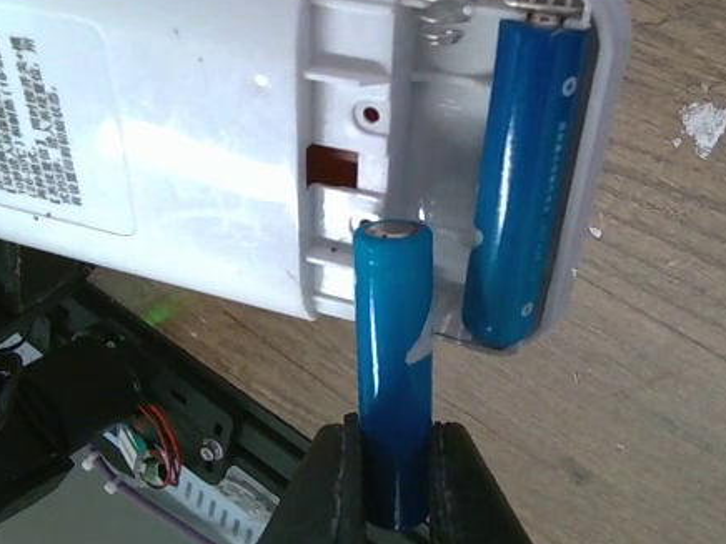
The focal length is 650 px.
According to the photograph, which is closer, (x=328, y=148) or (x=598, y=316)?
(x=328, y=148)

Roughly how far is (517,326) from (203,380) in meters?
0.361

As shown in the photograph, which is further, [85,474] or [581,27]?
[85,474]

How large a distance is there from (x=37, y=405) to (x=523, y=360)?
27.6cm

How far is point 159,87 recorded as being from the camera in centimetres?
8.4

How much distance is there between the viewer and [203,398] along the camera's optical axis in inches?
16.31

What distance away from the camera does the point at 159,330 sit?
43.3 cm

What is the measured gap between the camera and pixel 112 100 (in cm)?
8.8

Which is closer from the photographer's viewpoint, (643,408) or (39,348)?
(643,408)

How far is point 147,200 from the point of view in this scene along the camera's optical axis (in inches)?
3.78

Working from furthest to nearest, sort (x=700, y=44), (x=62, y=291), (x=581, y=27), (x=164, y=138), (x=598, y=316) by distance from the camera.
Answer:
(x=598, y=316), (x=700, y=44), (x=62, y=291), (x=164, y=138), (x=581, y=27)

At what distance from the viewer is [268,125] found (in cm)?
8.2

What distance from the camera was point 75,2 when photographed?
82 mm

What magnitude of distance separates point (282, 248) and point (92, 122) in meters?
0.031

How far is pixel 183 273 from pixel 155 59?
0.110 ft

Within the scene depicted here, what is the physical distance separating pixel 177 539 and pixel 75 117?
0.478m

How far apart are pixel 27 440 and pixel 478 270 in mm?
355

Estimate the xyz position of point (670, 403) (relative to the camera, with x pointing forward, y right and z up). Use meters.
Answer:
(0.270, 0.131, -0.056)

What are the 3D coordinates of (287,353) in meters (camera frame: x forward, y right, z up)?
(0.378, -0.042, -0.046)

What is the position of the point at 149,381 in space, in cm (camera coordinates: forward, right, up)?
(43.7, -13.8, -7.0)

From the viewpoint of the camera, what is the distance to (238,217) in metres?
0.092

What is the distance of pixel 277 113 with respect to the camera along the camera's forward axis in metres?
0.081

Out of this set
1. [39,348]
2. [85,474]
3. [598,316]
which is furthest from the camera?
[85,474]
